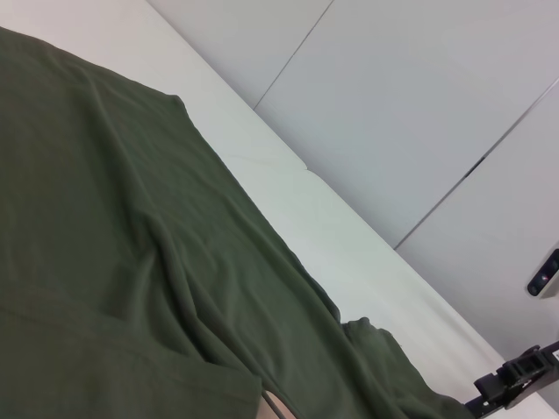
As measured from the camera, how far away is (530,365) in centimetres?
52.2

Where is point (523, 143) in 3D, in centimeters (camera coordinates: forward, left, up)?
(82.5, -37.0, 10.1)

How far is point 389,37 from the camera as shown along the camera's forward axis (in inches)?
35.95

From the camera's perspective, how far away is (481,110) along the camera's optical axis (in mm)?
850

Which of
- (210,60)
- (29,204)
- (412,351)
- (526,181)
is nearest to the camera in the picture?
(29,204)

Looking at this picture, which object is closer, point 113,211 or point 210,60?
point 113,211

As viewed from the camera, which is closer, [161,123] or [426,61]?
[161,123]

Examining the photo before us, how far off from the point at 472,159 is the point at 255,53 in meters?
0.45

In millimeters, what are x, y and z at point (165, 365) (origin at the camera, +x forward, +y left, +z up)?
(318, 68, -93)

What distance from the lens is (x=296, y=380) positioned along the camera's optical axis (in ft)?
1.28

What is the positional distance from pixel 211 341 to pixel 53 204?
0.478 feet

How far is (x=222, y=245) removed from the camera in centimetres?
49.4

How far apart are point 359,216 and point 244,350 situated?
0.58 m

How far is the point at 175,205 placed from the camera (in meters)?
0.49

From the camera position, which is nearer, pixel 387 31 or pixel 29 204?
pixel 29 204

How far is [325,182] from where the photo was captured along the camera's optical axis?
95.4 cm

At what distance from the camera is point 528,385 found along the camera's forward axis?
52.4 centimetres

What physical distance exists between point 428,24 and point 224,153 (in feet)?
1.40

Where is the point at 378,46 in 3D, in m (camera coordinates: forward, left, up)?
(0.923, -0.169, 0.278)

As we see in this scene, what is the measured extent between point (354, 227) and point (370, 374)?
41.0 cm

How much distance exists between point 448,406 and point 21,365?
398 mm

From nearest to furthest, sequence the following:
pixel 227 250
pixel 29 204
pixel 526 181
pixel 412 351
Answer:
pixel 29 204 → pixel 227 250 → pixel 412 351 → pixel 526 181

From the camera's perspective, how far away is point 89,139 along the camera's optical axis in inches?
18.96
